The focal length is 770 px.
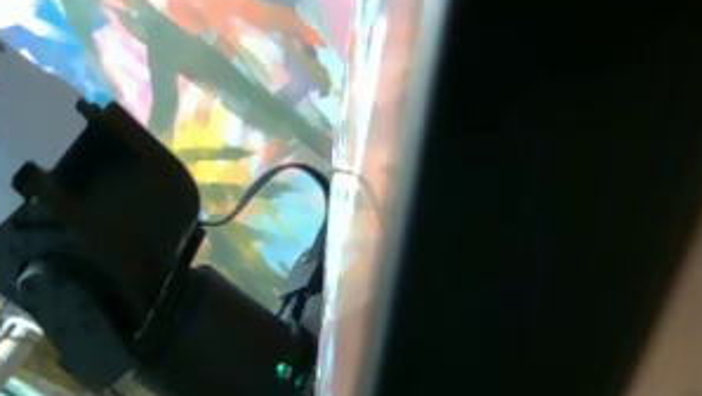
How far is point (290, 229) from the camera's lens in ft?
4.255

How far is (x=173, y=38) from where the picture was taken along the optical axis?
1080 millimetres

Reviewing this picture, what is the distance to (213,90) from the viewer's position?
44.28 inches

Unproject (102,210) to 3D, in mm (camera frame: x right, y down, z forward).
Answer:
(-97, 5, 299)

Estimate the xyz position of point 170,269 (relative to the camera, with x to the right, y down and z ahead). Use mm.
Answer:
(-75, 30, 317)

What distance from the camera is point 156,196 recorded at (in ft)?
1.042

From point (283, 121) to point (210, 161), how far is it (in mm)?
196

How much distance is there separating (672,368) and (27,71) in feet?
0.814

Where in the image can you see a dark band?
[608,192]

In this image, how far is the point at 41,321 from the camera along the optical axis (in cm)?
29.2

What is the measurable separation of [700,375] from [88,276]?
21.6 cm

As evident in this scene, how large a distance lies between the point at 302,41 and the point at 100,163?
2.329ft

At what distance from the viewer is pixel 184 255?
12.82 inches

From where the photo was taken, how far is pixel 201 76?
3.658ft

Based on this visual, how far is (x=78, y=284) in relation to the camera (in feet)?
0.944
